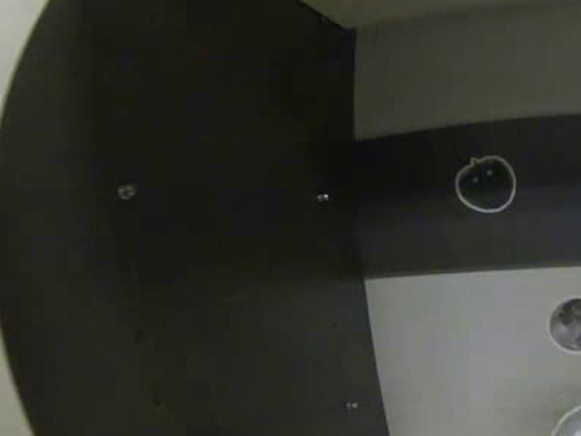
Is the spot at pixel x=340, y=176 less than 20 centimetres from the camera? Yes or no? No
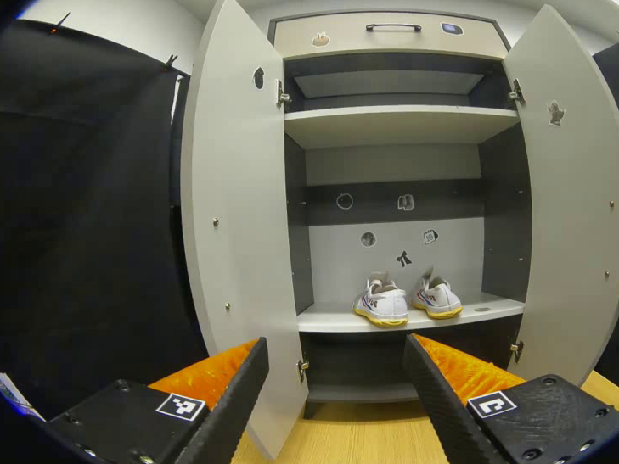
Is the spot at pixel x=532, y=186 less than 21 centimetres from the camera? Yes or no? No
